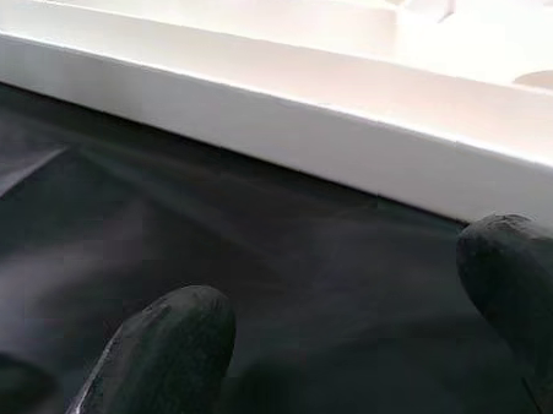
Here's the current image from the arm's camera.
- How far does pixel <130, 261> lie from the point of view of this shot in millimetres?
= 154
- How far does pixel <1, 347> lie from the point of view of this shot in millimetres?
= 134
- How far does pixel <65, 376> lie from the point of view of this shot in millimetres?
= 125
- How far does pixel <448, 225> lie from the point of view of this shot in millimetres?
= 134
